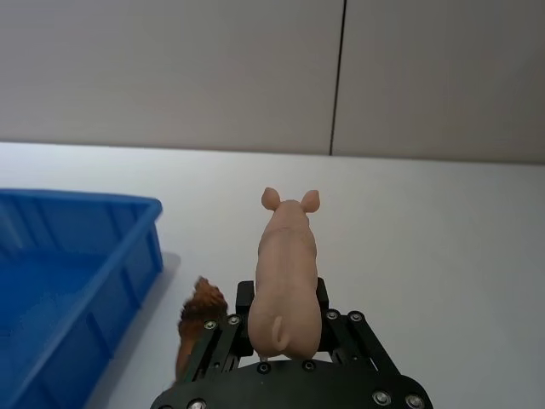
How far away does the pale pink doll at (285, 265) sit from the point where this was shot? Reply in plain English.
The pale pink doll at (285, 265) sits 149 millimeters from the camera.
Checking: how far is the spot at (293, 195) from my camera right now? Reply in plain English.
From the viewpoint of this photo, the spot at (293, 195) is 460 millimeters away.
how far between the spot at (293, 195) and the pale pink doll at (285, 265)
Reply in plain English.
Straight-line distance, the spot at (293, 195) to the pale pink doll at (285, 265): 314 millimeters.
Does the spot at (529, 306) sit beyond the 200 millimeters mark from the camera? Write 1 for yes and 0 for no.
1
